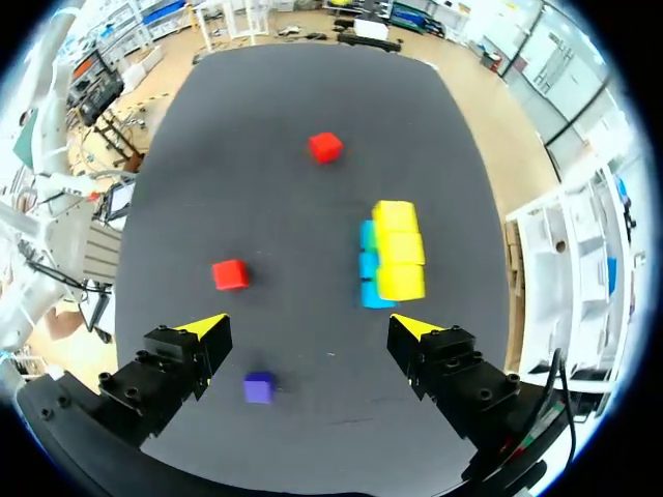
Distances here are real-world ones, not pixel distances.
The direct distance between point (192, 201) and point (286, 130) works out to 18 cm.
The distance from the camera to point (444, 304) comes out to 26 cm.
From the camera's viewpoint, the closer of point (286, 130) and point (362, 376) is point (362, 376).
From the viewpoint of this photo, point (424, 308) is 26 cm away.
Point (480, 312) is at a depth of 26 cm.
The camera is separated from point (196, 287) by 26 cm.
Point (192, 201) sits 28 cm from the camera.
